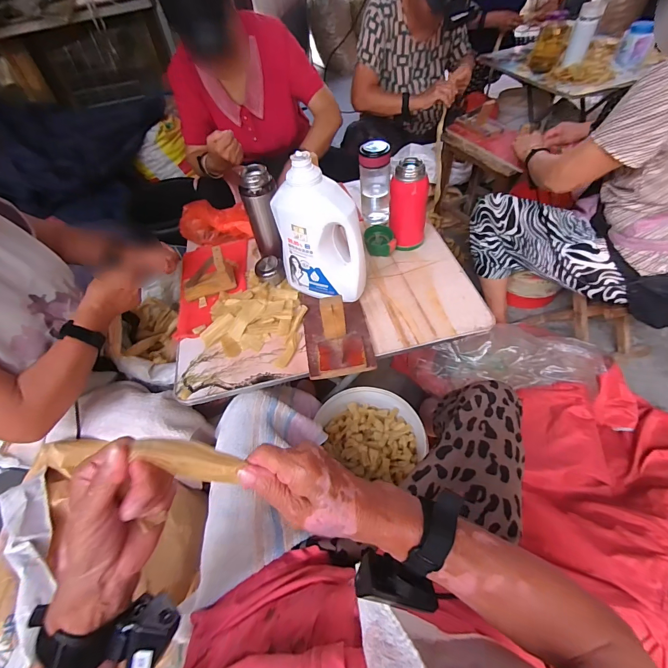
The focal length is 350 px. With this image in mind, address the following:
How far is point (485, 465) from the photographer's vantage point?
51.6 cm

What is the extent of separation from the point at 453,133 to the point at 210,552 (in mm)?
1428

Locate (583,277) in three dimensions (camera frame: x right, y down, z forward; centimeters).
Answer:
(63.7, -14.4, 89.6)

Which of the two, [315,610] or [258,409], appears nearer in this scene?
[315,610]

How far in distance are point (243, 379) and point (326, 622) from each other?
0.388m

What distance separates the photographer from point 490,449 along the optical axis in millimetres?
529

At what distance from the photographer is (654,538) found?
0.618 metres

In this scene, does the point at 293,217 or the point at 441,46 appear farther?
the point at 441,46

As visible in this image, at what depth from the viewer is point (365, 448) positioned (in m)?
0.805

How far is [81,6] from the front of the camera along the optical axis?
1.765m

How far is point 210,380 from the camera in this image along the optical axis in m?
0.645

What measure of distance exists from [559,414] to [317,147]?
1.017 metres

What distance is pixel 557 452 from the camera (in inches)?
30.66

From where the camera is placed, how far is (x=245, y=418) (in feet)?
2.042

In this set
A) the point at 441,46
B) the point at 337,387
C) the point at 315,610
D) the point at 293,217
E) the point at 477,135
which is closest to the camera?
the point at 315,610

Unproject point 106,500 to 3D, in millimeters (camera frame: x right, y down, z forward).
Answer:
(-161, 118, 249)

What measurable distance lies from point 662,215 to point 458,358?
533 mm

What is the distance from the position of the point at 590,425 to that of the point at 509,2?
6.891ft

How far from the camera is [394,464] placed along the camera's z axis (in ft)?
2.724

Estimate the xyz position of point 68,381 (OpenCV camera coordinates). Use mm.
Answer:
(-451, 80, 598)

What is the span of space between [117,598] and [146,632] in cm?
3.5

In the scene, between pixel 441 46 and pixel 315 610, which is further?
pixel 441 46

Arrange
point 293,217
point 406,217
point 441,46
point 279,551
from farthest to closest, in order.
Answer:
point 441,46 → point 406,217 → point 293,217 → point 279,551
